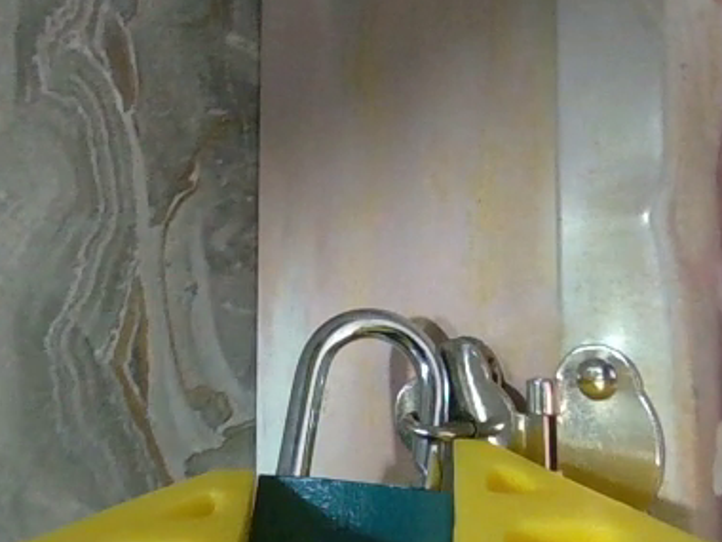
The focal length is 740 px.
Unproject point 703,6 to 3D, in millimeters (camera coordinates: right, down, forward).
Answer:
(43, -33, 92)

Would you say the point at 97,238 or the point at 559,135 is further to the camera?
the point at 97,238

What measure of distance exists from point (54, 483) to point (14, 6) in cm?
7.8

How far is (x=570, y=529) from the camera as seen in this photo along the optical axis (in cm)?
7.4

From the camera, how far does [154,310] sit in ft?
0.435

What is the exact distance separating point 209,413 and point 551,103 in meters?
0.084

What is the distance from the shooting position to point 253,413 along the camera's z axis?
5.77 inches

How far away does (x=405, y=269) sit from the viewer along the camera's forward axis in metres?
0.115

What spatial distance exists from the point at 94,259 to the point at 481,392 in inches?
2.70

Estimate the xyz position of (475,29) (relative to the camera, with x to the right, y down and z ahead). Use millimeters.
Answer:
(17, -35, 106)

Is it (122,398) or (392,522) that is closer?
(392,522)

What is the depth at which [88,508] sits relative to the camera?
0.124m

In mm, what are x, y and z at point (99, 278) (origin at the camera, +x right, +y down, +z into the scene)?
(-45, 1, 126)

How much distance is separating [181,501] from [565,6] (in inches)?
3.00

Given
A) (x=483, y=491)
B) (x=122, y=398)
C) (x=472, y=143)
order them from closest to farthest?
1. (x=483, y=491)
2. (x=472, y=143)
3. (x=122, y=398)

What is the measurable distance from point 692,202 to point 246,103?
0.294ft

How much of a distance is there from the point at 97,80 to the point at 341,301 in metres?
0.057

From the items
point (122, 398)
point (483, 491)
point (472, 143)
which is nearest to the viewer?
point (483, 491)

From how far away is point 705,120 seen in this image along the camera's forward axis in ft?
0.299

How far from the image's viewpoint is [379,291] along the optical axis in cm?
12.0

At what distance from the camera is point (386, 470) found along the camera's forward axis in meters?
0.112

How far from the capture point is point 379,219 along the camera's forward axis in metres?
0.119

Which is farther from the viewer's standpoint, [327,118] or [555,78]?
[327,118]
